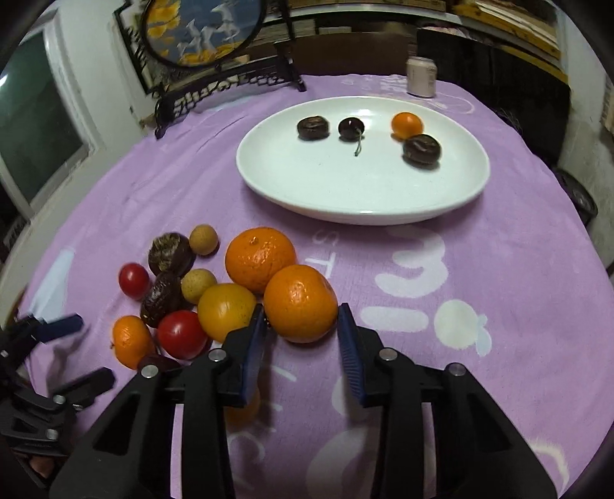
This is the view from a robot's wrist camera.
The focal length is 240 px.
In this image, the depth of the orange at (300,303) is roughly 10.4 cm.
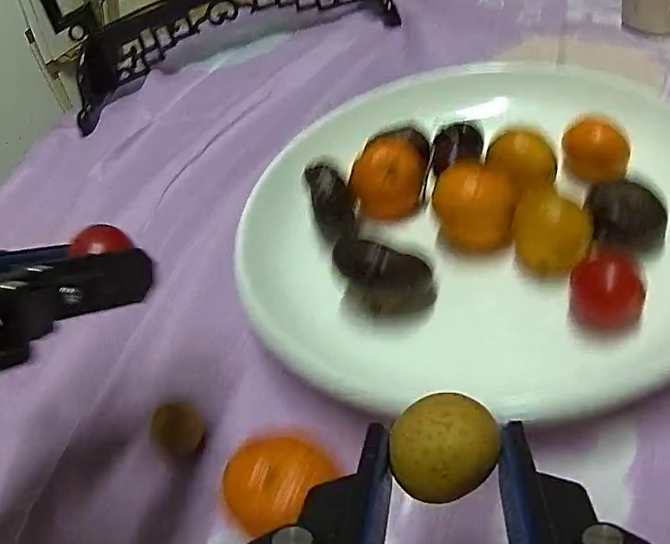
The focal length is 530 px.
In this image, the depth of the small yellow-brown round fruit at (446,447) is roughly 10.5 cm.
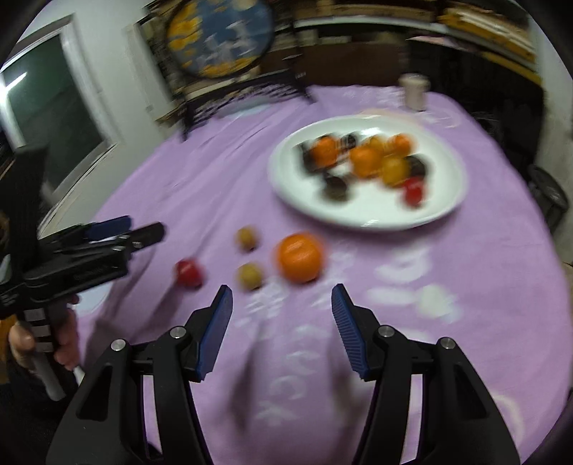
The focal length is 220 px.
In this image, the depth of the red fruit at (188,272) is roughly 20.7 cm.
